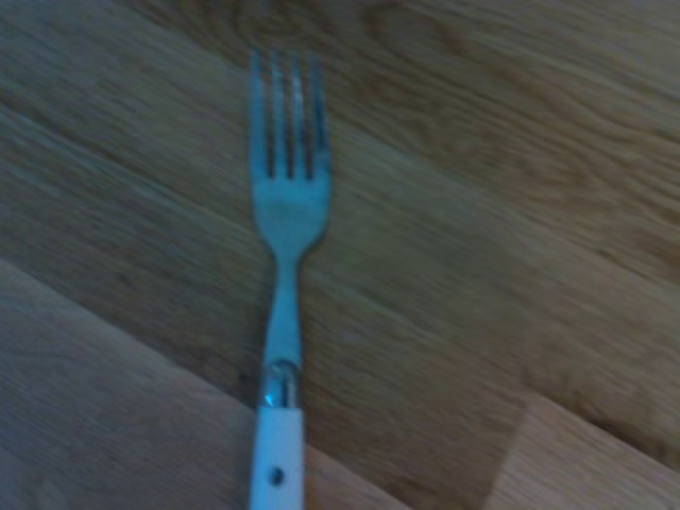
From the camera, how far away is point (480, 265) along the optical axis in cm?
21.5

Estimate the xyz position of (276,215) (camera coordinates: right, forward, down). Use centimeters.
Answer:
(-2.5, 21.7, -1.5)

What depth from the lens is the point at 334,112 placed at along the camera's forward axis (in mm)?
226

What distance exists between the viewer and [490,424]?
205mm

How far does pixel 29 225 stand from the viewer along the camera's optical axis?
22.0 centimetres

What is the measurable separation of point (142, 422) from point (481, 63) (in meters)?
0.168

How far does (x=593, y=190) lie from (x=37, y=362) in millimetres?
194

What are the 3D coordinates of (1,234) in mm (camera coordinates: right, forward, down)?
(-119, 219, -8)

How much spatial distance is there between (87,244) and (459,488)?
147mm

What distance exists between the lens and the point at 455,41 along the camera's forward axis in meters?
0.229

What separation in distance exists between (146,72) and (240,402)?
121 millimetres

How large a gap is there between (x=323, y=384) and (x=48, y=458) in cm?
9.1

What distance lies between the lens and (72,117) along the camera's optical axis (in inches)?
8.95

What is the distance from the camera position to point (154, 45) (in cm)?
23.2

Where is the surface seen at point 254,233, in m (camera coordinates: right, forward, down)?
(-0.032, 0.218, -0.009)

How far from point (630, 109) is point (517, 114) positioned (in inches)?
1.53

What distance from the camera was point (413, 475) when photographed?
0.666 feet

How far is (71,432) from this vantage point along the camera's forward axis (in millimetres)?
207
